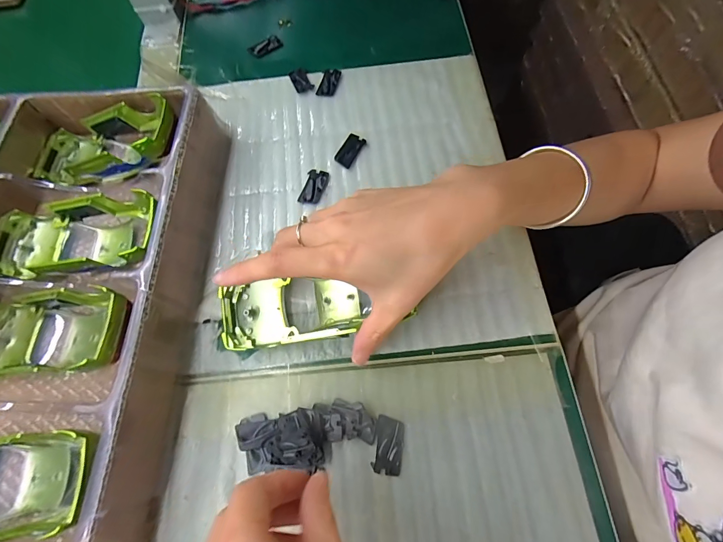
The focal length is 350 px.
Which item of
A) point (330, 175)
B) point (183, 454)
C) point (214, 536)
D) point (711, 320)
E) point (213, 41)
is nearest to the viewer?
point (214, 536)

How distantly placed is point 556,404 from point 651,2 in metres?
0.594

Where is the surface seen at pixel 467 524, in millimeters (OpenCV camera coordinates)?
(62, 150, 209)

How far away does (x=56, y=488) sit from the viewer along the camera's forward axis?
0.718ft

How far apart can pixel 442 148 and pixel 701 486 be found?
26.7cm

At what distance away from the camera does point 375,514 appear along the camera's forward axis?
21.4cm

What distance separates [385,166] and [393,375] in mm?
175

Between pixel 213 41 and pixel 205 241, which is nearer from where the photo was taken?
pixel 205 241

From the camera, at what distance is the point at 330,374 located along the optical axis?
0.247 meters

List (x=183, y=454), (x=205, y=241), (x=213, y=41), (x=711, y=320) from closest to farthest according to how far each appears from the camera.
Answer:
(x=711, y=320), (x=183, y=454), (x=205, y=241), (x=213, y=41)

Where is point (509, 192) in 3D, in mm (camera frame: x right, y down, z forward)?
(85, -45, 203)

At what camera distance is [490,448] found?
225 mm

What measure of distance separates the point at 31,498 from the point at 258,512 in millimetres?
184

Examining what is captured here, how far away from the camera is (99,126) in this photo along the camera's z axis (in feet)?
0.997

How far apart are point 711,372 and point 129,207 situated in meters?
0.385

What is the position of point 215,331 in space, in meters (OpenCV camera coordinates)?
(-0.107, 0.044, 0.258)

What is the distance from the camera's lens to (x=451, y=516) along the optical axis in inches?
8.29

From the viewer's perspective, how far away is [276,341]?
0.247 meters

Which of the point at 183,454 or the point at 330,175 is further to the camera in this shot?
the point at 330,175

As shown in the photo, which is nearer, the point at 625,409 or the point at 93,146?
the point at 625,409

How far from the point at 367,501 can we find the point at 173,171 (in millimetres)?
259

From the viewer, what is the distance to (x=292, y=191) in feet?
0.984

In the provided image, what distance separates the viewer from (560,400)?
0.234 meters
